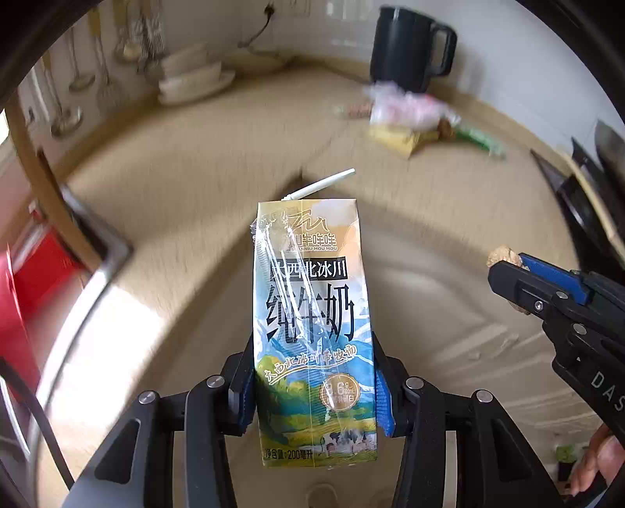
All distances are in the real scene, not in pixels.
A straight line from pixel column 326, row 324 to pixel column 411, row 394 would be 4.0 centimeters long.
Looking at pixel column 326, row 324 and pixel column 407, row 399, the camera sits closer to pixel column 407, row 399.
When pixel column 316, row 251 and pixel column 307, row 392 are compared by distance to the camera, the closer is pixel column 307, row 392.
